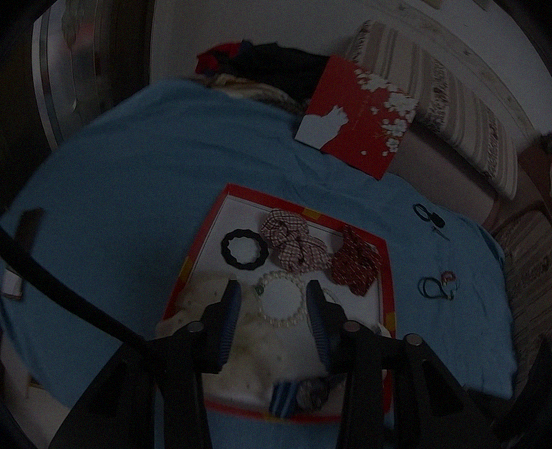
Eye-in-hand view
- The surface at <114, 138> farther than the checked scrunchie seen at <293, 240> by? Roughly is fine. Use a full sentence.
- Depth-wise, the surface at <114, 138> exceeds the checked scrunchie seen at <293, 240> by 7 centimetres.
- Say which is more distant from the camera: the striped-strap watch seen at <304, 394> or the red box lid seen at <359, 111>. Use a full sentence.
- Of the striped-strap watch seen at <304, 394> and the red box lid seen at <359, 111>, the more remote from the camera is the red box lid.
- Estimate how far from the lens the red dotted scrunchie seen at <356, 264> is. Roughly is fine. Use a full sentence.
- In this image, the depth of the red dotted scrunchie seen at <356, 264> is roughly 26 centimetres.
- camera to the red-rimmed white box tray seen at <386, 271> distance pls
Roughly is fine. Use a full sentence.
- The red-rimmed white box tray seen at <386, 271> appears at a camera distance of 28 centimetres.
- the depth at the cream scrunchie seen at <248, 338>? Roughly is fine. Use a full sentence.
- The z-distance from the camera to the cream scrunchie seen at <248, 338> is 17 centimetres.
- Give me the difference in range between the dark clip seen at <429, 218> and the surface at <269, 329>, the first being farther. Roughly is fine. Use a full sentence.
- Behind the surface at <269, 329>, at a greater camera distance, sits the dark clip seen at <429, 218>, by 25 centimetres.
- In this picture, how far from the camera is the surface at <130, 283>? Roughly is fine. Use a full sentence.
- In this image, the depth of the surface at <130, 283> is roughly 19 centimetres.
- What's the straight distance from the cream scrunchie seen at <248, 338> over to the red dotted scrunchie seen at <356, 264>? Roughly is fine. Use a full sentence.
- The distance separating the cream scrunchie seen at <248, 338> and the red dotted scrunchie seen at <356, 264> is roughly 17 centimetres.
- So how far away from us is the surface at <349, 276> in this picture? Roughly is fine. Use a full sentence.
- The camera's distance to the surface at <349, 276> comes out to 25 centimetres.
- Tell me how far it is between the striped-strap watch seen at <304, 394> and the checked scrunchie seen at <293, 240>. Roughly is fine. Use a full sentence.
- The striped-strap watch seen at <304, 394> and the checked scrunchie seen at <293, 240> are 17 centimetres apart.
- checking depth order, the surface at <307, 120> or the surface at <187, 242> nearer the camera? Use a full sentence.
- Of the surface at <307, 120> and the surface at <187, 242>, the lower depth value goes to the surface at <187, 242>.
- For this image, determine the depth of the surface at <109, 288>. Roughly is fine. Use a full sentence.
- From where the picture was taken, the surface at <109, 288> is about 18 centimetres away.
